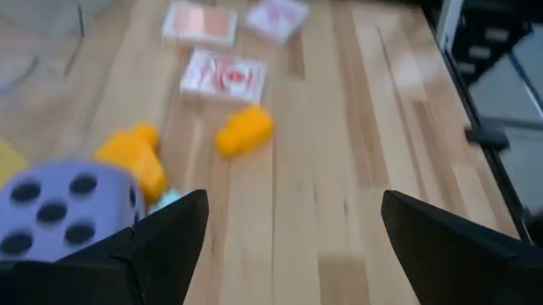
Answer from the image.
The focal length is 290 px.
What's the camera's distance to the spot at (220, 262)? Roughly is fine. Approximately 25 cm.
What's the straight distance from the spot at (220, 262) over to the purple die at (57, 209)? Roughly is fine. Approximately 13 cm.
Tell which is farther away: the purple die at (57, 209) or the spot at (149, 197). The spot at (149, 197).
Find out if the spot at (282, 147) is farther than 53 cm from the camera No.
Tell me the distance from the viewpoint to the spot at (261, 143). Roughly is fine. Approximately 32 cm.
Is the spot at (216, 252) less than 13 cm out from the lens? No.
